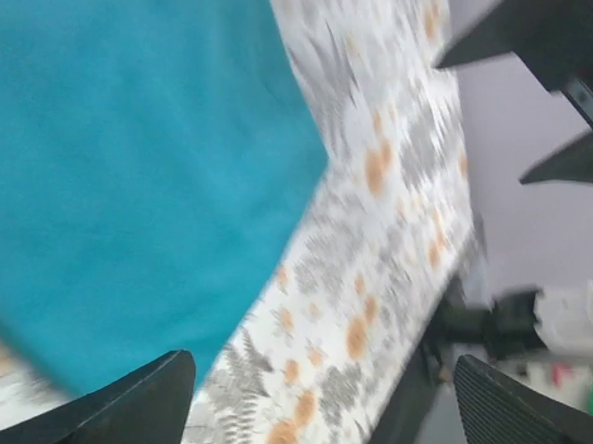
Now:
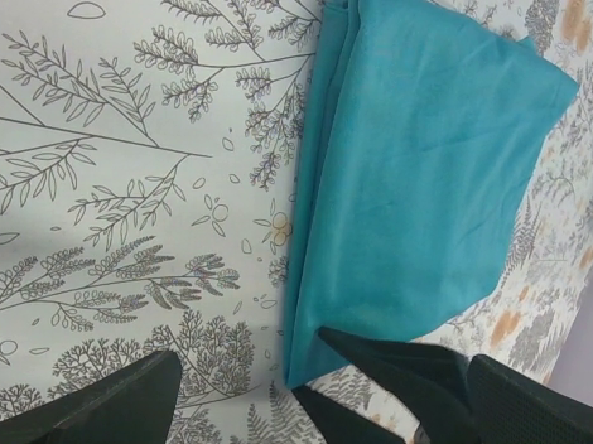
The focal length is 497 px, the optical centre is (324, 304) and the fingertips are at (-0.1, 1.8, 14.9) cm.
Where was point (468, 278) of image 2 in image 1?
[278, 193]
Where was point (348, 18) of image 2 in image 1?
out of view
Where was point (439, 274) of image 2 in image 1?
[229, 230]
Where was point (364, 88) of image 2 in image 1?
out of view
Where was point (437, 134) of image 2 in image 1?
[95, 107]
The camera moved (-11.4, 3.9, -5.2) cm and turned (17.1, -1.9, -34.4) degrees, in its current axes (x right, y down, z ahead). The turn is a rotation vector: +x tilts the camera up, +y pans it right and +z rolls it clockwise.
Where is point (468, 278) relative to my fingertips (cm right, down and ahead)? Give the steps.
Same point in image 1: (278, 193)
Lens distortion: small
Without the rotation = (278, 193) rotated by (-17.1, 1.9, 34.4) degrees = (321, 333)
Parallax in x = 321 - 468 = -147 px
Pixels from centre = 321 - 324 = -3 px
Depth = (focal length * move right - pixels from centre * move ahead) / parallax = (497 * (-11.4) - (-3) * (-5.2)) / (-147) = (-5665.8 - 15.6) / (-147) = -5681.4 / (-147) = 38.6 cm
Right of the camera = (x - centre x) * depth / focal length = (468 - 324) * 38.6 / 497 = 11.2 cm
Down from the camera = (y - centre y) * depth / focal length = (278 - 304) * 38.6 / 497 = -2.0 cm
From the fingertips = (right, down, depth) - fingertips = (11.2, -2.0, 38.6) - (-0.1, 1.8, 14.9) = (11.3, -3.8, 23.7) cm
Would closing now pinch that exact spot? no
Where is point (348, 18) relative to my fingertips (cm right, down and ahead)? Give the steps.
Same point in image 1: out of view, so can't triangulate
Depth by eye: about 20.9 cm
Right of the camera: about 1.0 cm
Down from the camera: about -12.2 cm
From the fingertips = (right, down, depth) - fingertips = (1.0, -12.2, 20.9) - (-0.1, 1.8, 14.9) = (1.1, -14.0, 6.0) cm
Would closing now pinch that exact spot? no
